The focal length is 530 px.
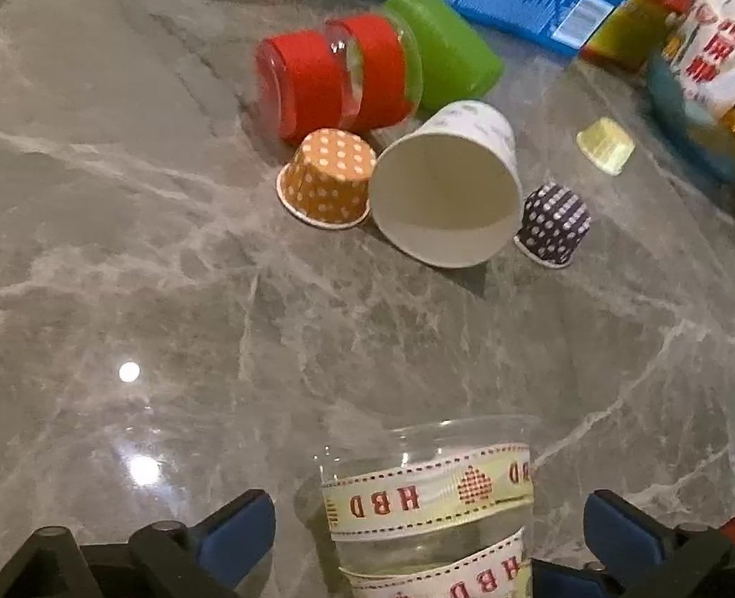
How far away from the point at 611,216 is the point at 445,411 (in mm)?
242

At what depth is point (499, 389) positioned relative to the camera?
0.777 ft

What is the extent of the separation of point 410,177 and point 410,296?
56 millimetres

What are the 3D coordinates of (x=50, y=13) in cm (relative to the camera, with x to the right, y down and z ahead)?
(-23.4, -21.5, 28.7)

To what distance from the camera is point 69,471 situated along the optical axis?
6.05 inches

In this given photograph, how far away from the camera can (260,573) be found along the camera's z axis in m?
0.158

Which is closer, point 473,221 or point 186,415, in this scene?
point 186,415

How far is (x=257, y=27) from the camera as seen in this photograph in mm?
344

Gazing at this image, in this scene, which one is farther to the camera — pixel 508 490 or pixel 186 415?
pixel 186 415

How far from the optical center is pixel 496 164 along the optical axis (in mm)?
219

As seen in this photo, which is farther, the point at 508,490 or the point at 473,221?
the point at 473,221

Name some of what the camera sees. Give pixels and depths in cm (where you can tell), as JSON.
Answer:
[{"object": "clear plastic cup", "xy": [429, 532]}, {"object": "white paper cup", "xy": [450, 187], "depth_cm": 23.4}, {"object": "grey marble table", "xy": [148, 300], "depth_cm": 20.1}, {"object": "green cup", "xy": [443, 47], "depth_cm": 30.2}, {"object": "red jar", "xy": [330, 79], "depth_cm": 24.5}]

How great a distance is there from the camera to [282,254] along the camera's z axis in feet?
0.776

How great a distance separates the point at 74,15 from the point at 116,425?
1.002 feet

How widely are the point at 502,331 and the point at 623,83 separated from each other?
52.4 cm

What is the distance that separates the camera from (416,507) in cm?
12.4

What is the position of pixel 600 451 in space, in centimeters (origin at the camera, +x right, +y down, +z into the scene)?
(11.7, 7.5, 23.8)

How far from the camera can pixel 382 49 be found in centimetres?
25.0
